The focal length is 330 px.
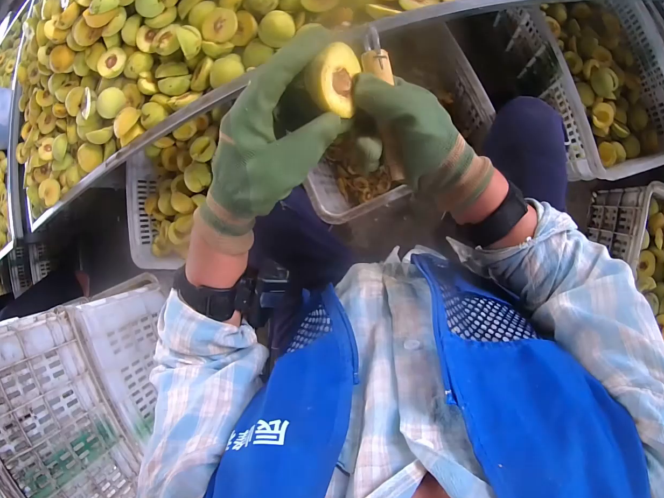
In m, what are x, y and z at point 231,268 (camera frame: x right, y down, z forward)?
(-0.085, 0.018, 0.273)

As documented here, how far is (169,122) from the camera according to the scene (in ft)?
1.501

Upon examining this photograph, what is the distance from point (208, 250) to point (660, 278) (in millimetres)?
842

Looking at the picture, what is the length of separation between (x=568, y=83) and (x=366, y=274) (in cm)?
53.6

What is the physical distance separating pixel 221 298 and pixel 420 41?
0.659 metres

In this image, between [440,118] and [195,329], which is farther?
[195,329]

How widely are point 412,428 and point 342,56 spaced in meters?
0.258

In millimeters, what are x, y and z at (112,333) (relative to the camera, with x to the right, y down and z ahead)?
(-413, 164, 509)

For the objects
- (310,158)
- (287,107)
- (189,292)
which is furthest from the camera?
(189,292)

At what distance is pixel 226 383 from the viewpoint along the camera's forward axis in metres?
0.244

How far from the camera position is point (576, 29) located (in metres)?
0.481

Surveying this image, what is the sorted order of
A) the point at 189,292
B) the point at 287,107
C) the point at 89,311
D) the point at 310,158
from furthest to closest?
the point at 89,311 → the point at 189,292 → the point at 287,107 → the point at 310,158

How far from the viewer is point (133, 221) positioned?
2.309 ft

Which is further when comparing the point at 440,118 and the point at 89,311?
the point at 89,311

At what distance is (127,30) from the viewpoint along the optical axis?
1.303 feet

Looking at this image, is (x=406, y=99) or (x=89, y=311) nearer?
(x=406, y=99)

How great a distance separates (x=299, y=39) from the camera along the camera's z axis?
202mm

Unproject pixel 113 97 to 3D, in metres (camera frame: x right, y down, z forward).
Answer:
(-0.401, -0.262, 0.455)

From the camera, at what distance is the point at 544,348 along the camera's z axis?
19.9cm

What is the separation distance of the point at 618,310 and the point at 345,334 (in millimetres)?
224

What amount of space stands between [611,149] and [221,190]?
0.751 metres

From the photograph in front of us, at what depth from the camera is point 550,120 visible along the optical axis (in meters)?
0.321

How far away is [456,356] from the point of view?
18.9cm
